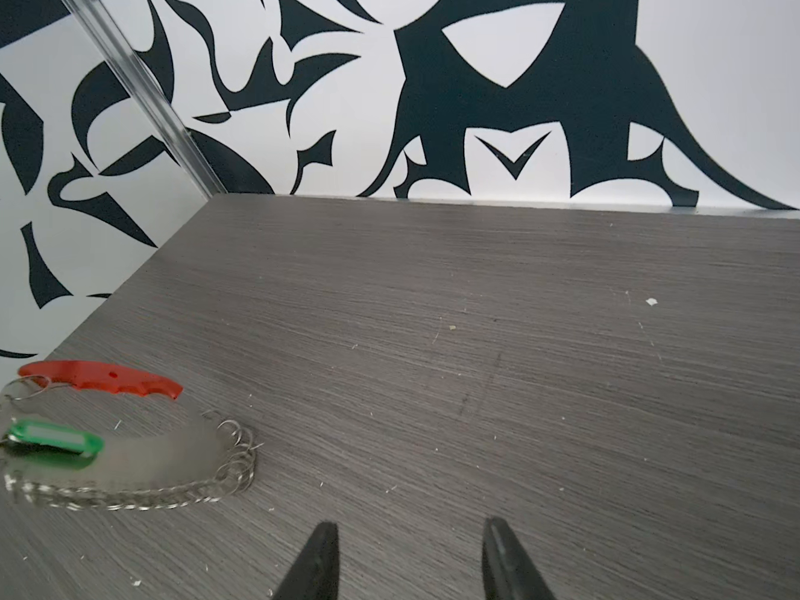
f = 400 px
Is the gap between the fingertips and the green key tag smaller than 10 cm? No.
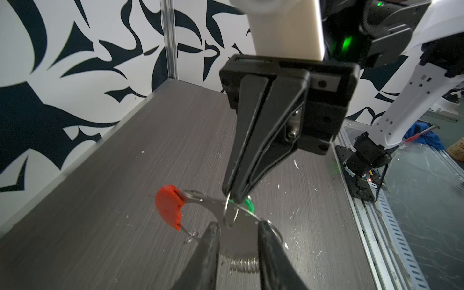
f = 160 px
Is the gap between the fingertips and the curved red segment smaller than 4.2 cm? No.
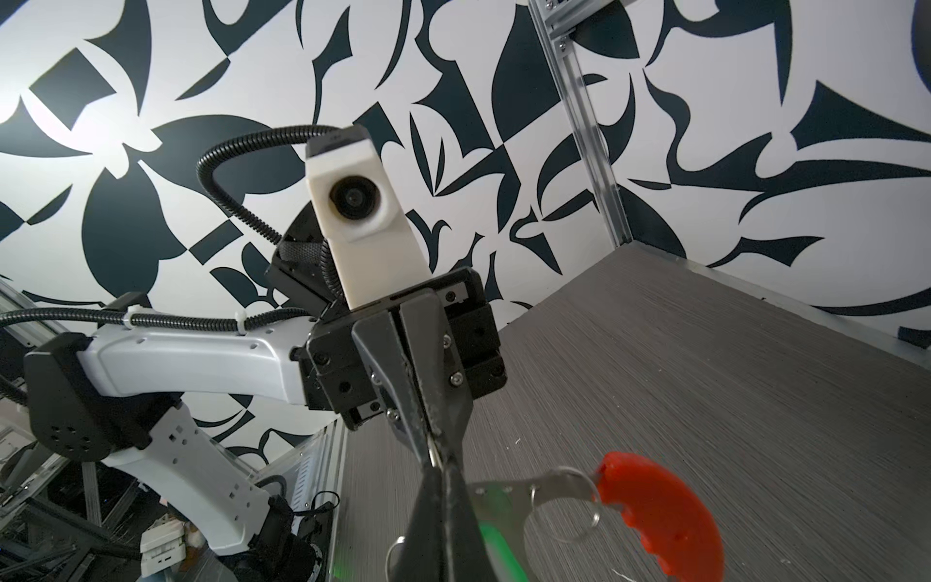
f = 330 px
Is the gap between the fingertips and the curved red segment smaller than 5.7 cm? No.
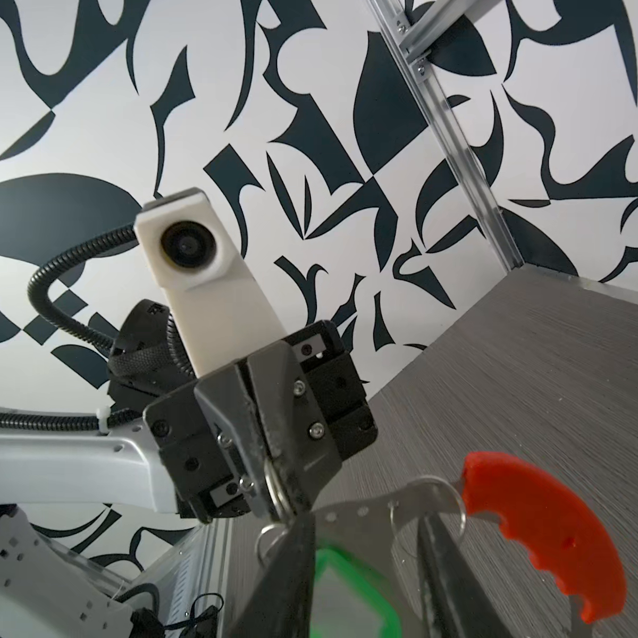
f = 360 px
Is the gap between the fingertips and the curved red segment smaller than 2 cm? No.
